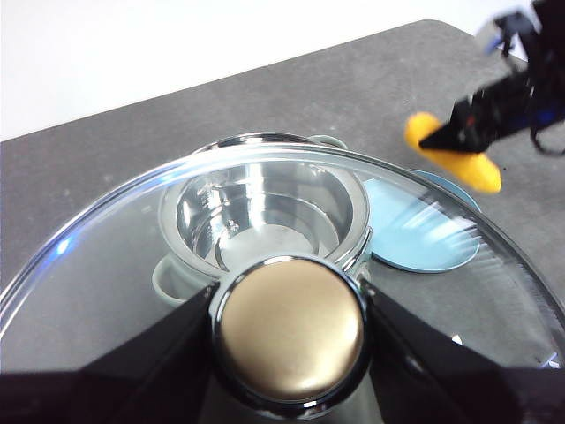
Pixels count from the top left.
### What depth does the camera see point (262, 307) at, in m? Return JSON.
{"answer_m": 0.10}

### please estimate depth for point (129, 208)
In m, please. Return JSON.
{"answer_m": 0.19}

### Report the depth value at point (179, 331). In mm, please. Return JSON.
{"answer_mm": 95}

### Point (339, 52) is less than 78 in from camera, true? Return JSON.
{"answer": true}

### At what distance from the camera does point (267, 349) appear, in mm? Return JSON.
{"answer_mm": 95}

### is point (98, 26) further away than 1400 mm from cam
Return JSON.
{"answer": false}

